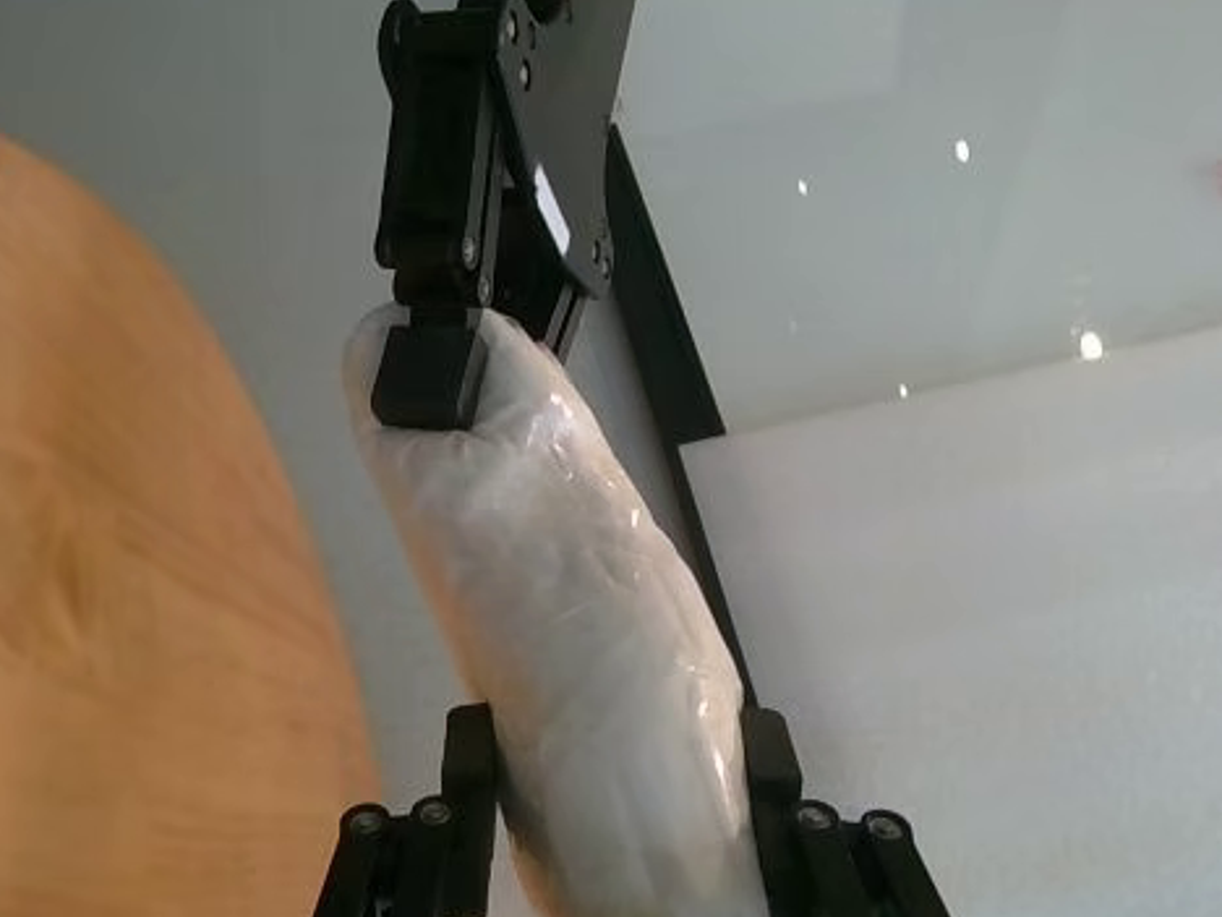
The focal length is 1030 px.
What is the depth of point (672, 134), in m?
1.06
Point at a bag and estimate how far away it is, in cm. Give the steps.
Location: (565, 596)
Opposite edges: (460, 674), (697, 586)
Apparent size = √((697 - 460)² + (674 - 586)²) = 253 px
True size ≈ 4.2 cm
Depth = focal length · true size / apparent size = 1030 · 4.2 / 253 = 17.1 cm
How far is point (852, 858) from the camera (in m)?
0.14
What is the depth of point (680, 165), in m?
1.03
